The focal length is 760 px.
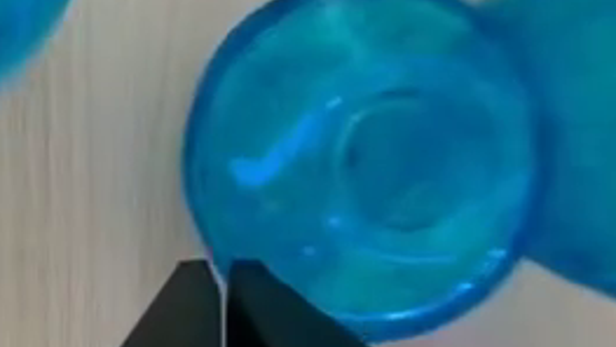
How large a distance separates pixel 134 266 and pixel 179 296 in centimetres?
12.4

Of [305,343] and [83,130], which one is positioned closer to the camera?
[305,343]

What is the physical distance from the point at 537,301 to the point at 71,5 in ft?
0.524

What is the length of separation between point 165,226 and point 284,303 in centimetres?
12.8

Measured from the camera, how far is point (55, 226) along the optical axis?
0.204 m

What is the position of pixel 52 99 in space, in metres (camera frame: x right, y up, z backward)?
(-0.071, 0.021, -0.204)

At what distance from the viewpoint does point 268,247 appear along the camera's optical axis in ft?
0.479

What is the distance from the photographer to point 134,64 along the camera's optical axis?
21.0 cm

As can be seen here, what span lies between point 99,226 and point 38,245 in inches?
0.71

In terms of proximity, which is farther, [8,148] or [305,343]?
[8,148]

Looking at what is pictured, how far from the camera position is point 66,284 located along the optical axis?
0.205 meters

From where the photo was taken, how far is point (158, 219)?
0.694 feet

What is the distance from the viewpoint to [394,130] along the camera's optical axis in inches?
5.73

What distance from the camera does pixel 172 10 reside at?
0.696ft

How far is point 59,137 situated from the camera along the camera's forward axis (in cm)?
20.4

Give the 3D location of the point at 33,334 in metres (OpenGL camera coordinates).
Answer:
(-0.077, -0.045, -0.203)

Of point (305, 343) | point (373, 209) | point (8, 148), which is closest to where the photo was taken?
point (305, 343)
